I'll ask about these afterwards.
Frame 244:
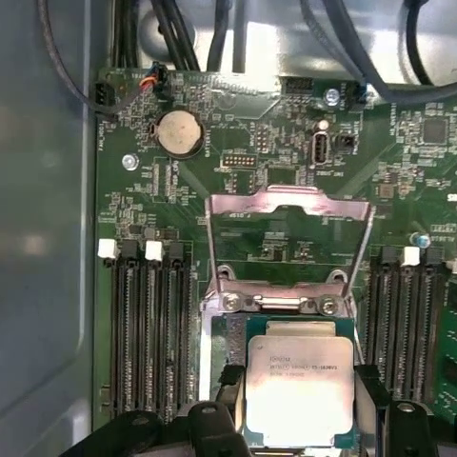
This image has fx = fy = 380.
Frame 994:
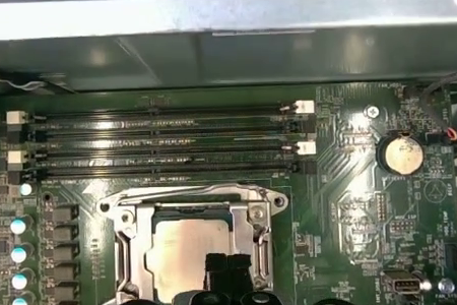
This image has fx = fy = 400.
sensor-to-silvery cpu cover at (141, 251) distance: 0.211 m.
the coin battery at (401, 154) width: 0.024 m.
